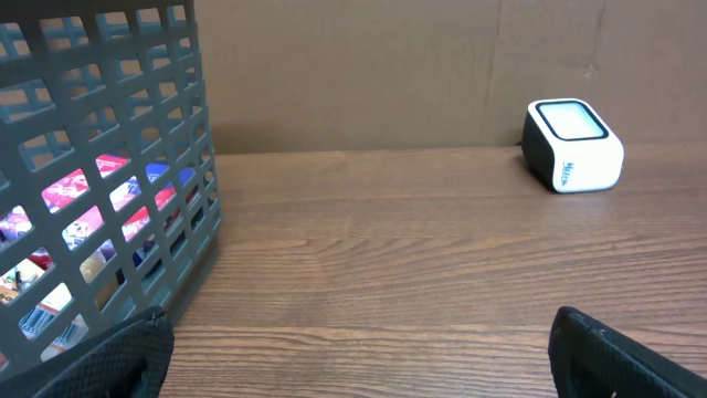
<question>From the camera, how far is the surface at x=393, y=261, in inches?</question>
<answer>The camera is 14.6 inches from the surface at x=393, y=261.</answer>
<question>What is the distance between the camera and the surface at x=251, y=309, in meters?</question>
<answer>The surface at x=251, y=309 sits about 0.324 meters away.</answer>
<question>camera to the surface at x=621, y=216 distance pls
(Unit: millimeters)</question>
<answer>About 414 millimeters from the camera.</answer>
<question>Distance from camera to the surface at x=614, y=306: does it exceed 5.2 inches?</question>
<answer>yep</answer>
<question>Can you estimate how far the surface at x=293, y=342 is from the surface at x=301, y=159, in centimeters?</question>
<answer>36.4 centimeters</answer>
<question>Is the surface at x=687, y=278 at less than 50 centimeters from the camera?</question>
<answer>yep</answer>
